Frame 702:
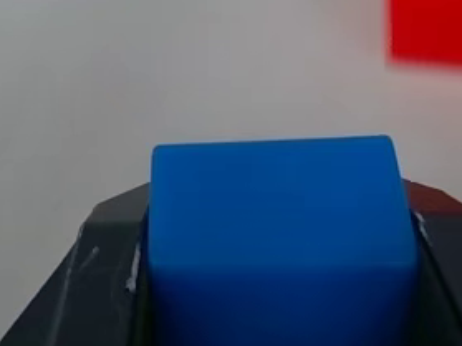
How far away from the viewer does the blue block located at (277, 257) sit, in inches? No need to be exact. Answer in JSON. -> {"estimate_in": 3}
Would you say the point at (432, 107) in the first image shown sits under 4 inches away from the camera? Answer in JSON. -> {"estimate": false}
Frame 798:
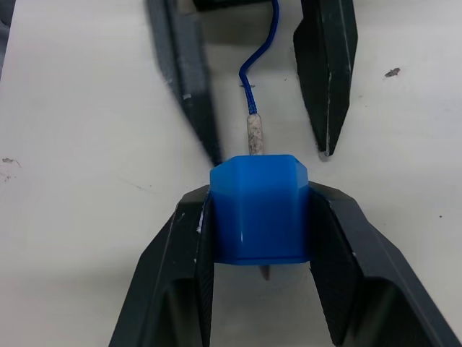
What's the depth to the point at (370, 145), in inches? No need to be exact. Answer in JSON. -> {"estimate_in": 4}
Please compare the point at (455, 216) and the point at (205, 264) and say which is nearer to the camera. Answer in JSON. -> {"estimate": "point at (205, 264)"}
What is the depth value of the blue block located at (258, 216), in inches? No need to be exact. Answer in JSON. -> {"estimate_in": 3}
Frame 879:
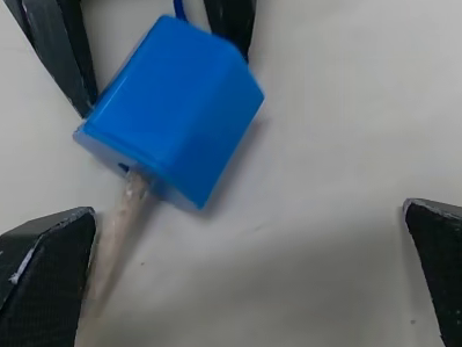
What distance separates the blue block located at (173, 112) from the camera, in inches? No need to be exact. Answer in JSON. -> {"estimate_in": 4}
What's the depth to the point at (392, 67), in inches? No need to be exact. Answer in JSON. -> {"estimate_in": 5}
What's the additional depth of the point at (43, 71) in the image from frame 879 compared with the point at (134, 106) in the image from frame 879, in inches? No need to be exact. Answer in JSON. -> {"estimate_in": 1}
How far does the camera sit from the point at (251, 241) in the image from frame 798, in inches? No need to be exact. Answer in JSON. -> {"estimate_in": 3}
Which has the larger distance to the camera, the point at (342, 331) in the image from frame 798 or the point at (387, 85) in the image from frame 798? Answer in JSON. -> {"estimate": "point at (387, 85) in the image from frame 798"}
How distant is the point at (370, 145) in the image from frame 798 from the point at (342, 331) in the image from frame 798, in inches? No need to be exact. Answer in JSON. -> {"estimate_in": 3}
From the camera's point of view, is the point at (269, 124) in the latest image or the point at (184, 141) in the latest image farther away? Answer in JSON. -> {"estimate": "point at (269, 124) in the latest image"}
